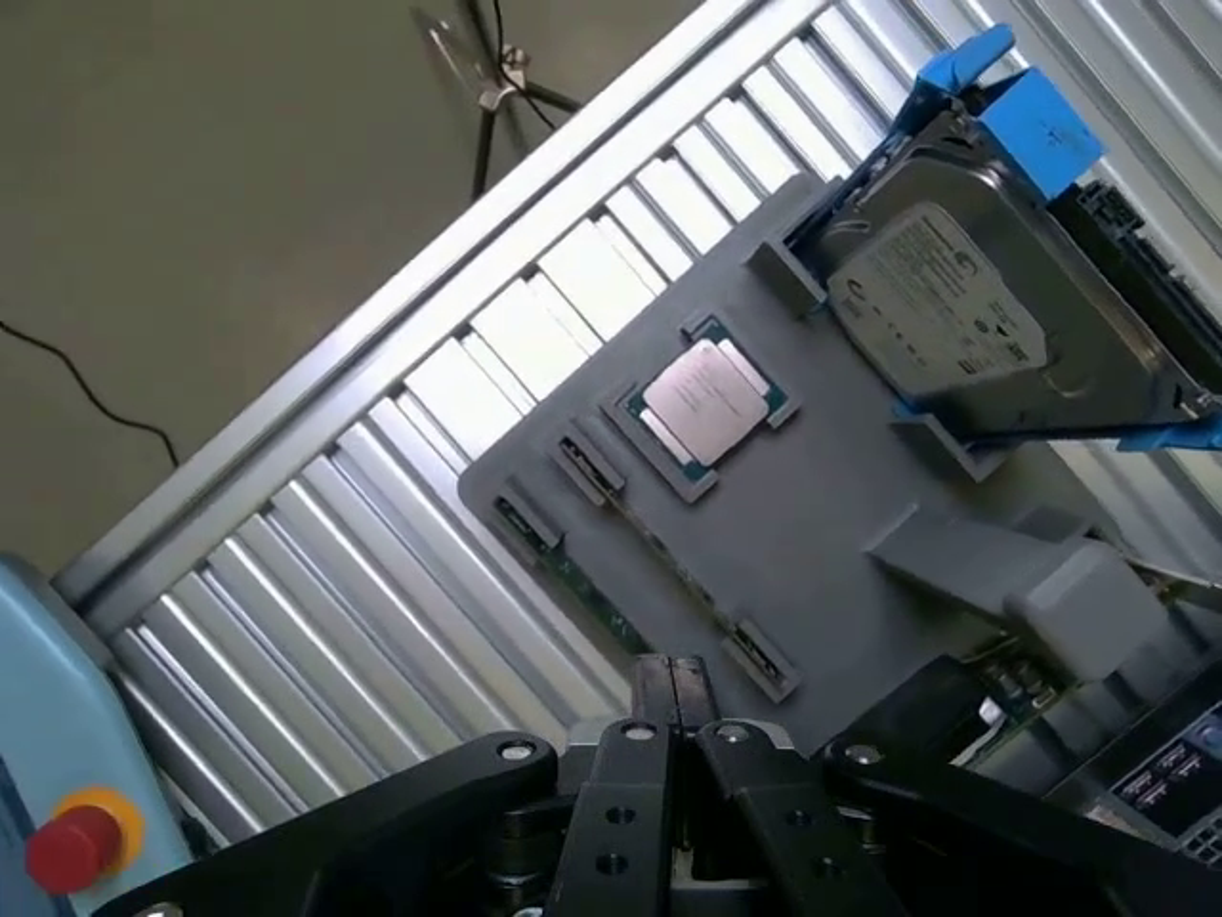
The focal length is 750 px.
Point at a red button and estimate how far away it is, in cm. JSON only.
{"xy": [73, 849], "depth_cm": 28.2}
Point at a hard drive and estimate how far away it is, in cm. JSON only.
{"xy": [1012, 314], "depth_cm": 21.1}
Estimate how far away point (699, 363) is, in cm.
31.1
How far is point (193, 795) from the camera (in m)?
0.346
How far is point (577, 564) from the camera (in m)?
0.331
